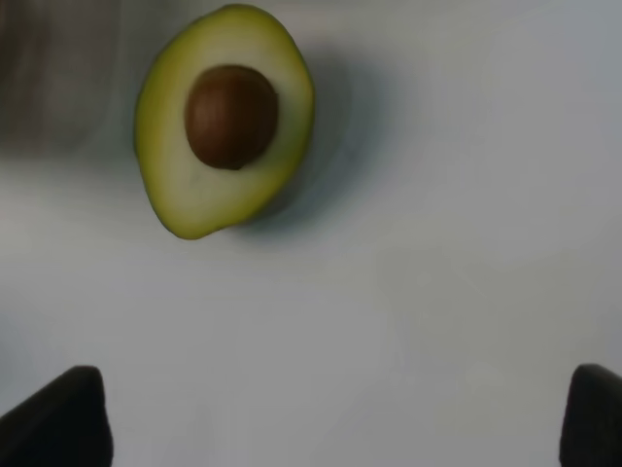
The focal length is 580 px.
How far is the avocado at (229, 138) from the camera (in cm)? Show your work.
Real size ≈ 7.0 cm
Opposite edges: (183, 30), (260, 208)
Size in the image = √((260 - 183)² + (208 - 30)²) = 194 px
Depth = focal length × real size / size in the image = 580 × 7.0 / 194 = 20.9 cm
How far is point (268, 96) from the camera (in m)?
0.213
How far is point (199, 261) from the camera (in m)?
0.260
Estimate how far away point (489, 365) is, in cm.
24.5
